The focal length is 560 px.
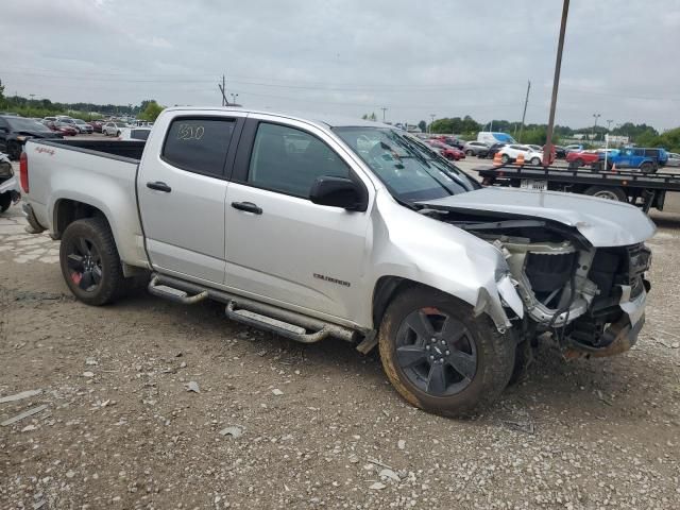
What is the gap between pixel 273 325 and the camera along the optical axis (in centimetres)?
381

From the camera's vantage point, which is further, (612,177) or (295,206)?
(612,177)

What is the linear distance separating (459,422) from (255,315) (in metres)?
1.57

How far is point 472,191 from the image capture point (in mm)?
4238

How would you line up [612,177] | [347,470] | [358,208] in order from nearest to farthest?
[347,470] < [358,208] < [612,177]

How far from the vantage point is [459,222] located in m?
3.49

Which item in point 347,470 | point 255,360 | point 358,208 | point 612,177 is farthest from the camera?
point 612,177

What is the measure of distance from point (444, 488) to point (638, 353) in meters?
2.64

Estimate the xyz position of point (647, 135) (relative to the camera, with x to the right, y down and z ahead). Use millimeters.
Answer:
(35440, -13772, 63969)

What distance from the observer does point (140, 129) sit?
1423 centimetres

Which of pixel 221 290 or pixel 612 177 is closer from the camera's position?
pixel 221 290

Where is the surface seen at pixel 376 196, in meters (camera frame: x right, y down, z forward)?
(0.23, -0.37, 3.46)

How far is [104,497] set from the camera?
2.60m

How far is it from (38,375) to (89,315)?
1.16 metres

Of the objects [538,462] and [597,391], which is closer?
[538,462]

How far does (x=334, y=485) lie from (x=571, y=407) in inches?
70.5

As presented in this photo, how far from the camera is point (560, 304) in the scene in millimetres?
3367

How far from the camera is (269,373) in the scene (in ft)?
12.9

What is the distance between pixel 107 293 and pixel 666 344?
15.9 ft

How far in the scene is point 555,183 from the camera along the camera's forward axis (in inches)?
468

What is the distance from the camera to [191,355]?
4156 millimetres

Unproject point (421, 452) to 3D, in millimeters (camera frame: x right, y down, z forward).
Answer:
(452, 1096, 3088)

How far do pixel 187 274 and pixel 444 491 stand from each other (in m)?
2.58
